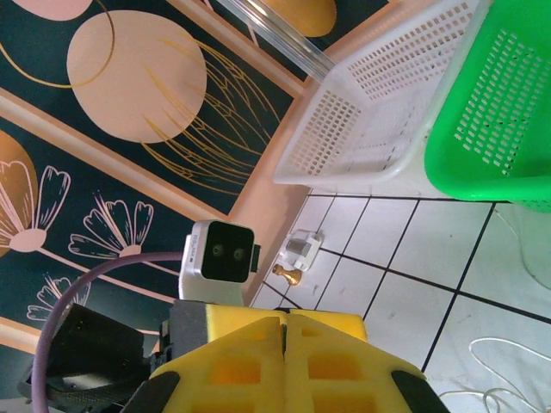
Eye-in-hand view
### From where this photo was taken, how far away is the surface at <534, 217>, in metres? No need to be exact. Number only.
0.30

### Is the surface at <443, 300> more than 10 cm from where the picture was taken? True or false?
True

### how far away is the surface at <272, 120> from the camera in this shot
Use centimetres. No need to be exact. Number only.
76

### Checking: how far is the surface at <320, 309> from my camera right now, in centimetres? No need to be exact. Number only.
49

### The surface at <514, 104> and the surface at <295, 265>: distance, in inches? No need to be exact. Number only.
15

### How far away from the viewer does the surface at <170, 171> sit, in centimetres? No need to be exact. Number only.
69

